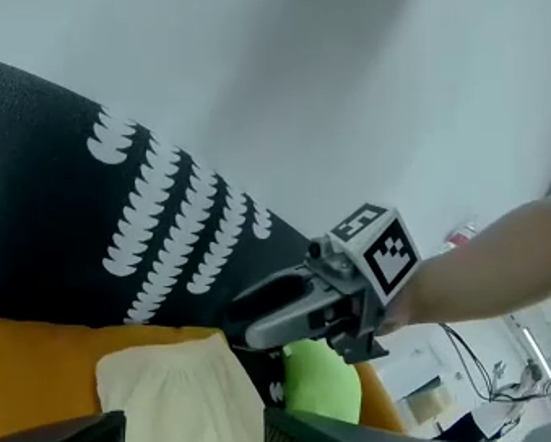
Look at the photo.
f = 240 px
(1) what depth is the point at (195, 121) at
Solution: 12.7 in
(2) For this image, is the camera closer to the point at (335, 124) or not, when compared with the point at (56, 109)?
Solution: No
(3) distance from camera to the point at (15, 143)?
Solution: 6.2 in
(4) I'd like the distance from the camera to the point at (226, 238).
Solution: 14.5 in
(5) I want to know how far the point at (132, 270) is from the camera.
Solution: 11.0 in
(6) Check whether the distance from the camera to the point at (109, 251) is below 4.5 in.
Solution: No
